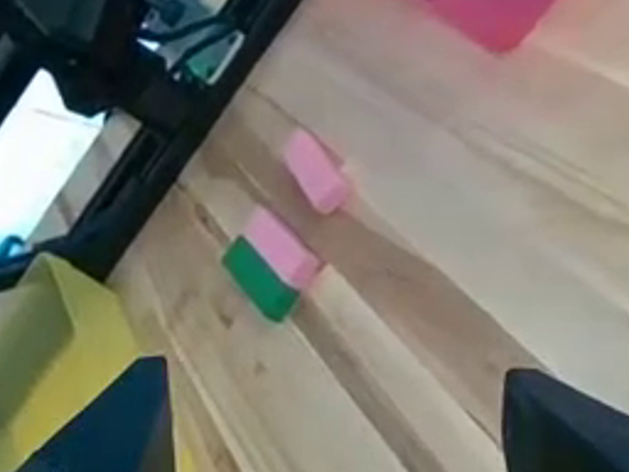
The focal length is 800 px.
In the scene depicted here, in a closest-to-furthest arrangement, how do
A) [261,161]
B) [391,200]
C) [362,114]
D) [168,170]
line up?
[391,200] < [362,114] < [261,161] < [168,170]

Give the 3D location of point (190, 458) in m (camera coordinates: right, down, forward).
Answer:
(-0.083, 0.149, 0.529)

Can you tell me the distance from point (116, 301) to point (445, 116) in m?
0.329

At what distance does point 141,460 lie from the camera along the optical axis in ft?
0.250

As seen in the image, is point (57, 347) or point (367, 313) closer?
point (367, 313)

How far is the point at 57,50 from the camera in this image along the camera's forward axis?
1.890 ft

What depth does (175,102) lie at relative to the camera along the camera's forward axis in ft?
2.168

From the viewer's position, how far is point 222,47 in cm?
68.0

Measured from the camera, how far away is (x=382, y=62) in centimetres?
55.5

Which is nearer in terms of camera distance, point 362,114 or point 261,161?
point 362,114

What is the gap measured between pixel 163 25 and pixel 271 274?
341mm

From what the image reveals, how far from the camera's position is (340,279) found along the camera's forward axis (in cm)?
49.8

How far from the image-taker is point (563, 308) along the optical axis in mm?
382

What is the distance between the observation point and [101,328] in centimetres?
61.4

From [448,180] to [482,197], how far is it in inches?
1.18

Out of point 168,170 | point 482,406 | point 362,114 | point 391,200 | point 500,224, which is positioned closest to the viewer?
point 482,406

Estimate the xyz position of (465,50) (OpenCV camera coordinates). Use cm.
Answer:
(9.5, -11.6, 50.4)

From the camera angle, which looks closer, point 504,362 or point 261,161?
point 504,362

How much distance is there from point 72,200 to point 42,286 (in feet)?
0.525

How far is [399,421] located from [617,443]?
0.352 m

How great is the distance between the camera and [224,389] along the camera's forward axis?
0.531 m

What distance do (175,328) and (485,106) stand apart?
28.3cm

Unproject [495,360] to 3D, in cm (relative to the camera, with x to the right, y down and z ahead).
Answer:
(9.0, 6.2, 39.7)
